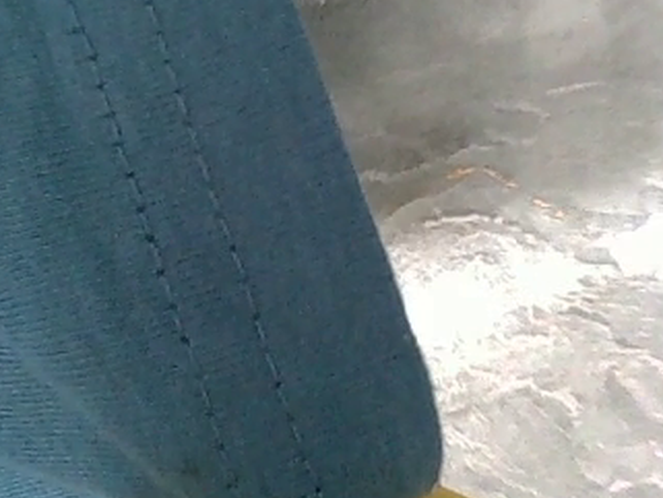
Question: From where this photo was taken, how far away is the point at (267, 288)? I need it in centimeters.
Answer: Approximately 8.2 cm

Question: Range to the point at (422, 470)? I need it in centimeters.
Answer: Approximately 8.6 cm

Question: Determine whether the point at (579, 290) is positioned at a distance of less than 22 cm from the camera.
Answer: Yep

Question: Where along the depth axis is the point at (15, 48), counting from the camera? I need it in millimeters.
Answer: Approximately 88 mm

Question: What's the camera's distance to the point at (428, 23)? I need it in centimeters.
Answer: Approximately 11.0 cm

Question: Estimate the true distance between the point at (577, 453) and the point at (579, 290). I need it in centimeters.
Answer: Approximately 3.0 cm

